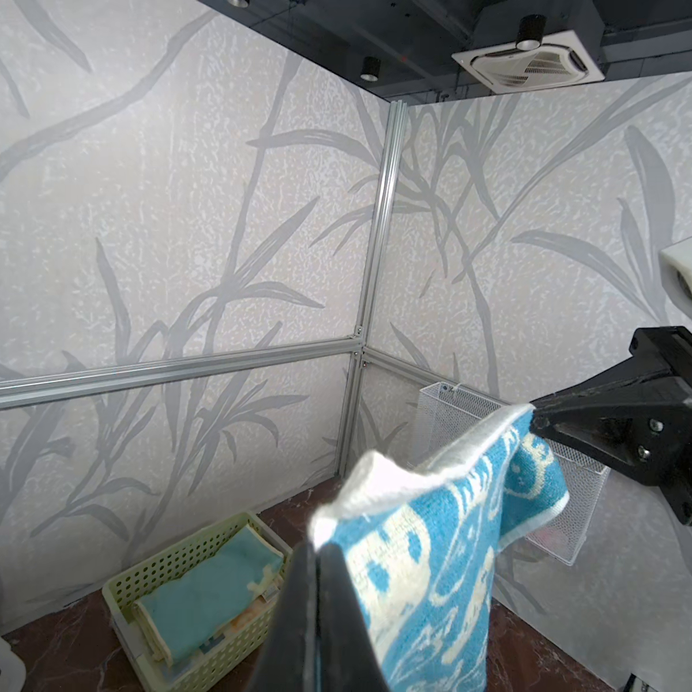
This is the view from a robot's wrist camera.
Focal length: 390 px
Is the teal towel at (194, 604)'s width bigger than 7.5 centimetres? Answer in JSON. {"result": true}
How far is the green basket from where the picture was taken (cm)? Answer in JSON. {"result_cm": 73.9}
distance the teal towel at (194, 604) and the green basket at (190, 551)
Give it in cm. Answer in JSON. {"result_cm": 8.9}
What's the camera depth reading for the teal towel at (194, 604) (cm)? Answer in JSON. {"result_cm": 67.3}
